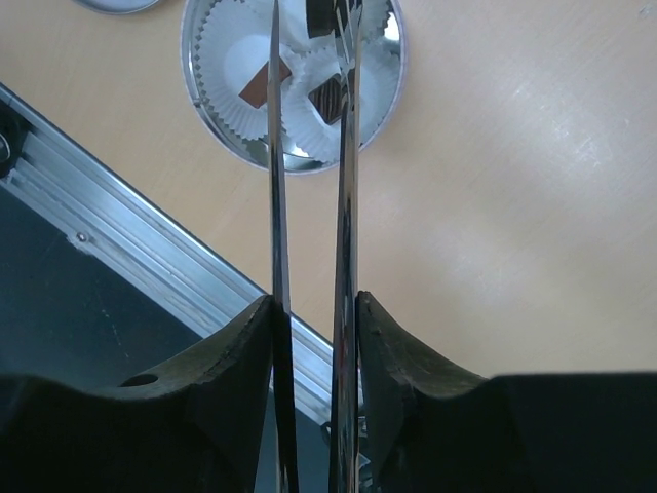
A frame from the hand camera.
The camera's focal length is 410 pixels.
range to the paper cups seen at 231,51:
276 mm
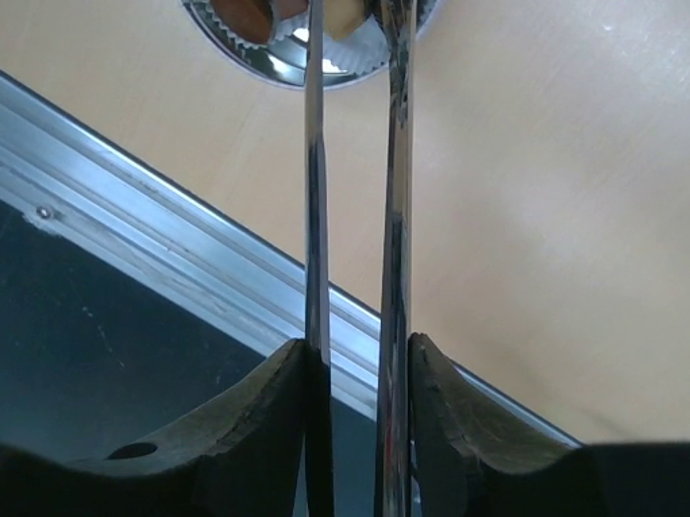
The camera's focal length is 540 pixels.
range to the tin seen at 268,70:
286 mm
